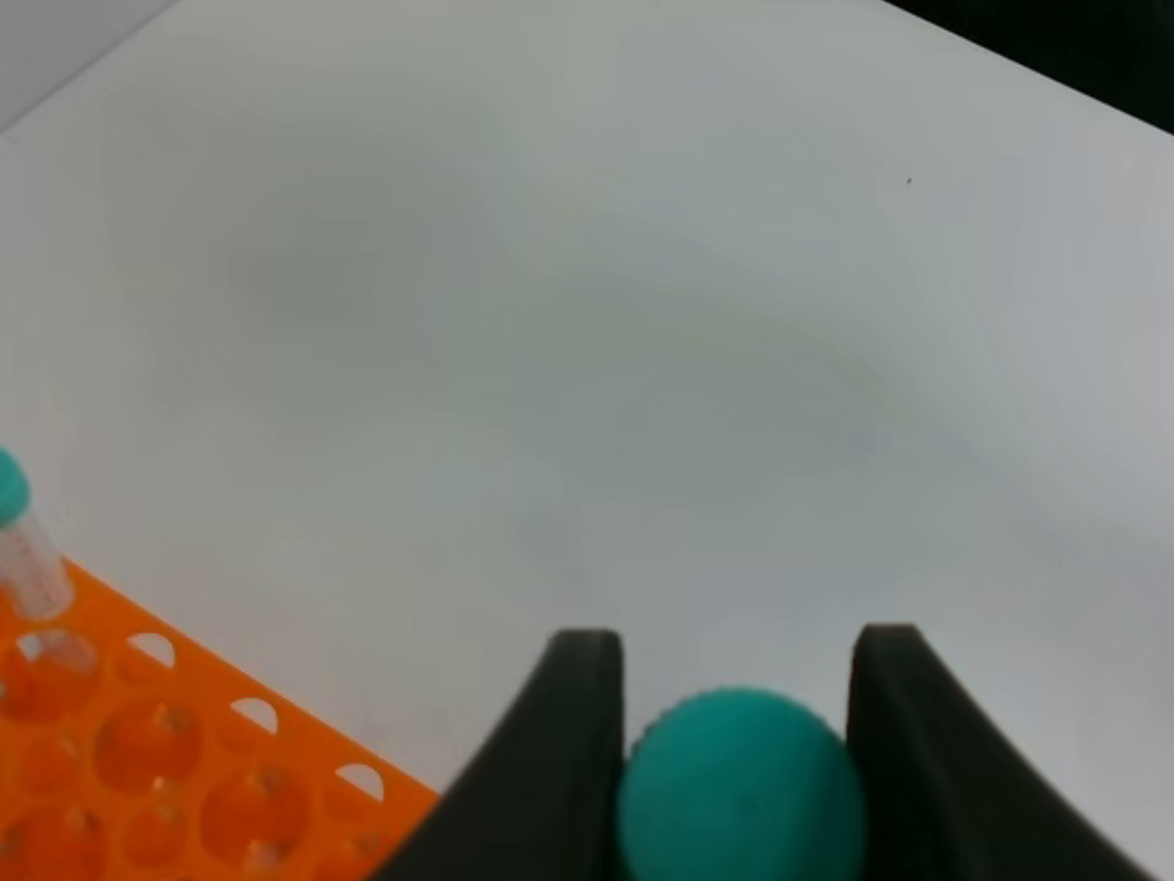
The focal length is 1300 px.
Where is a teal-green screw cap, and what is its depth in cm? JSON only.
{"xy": [739, 795], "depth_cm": 10.4}
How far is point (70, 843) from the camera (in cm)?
35.5
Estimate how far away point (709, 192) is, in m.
0.552
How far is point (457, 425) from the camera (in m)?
0.465
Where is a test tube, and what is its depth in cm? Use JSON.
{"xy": [35, 584], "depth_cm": 36.0}
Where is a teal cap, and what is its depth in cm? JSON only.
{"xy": [11, 477], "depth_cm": 32.7}
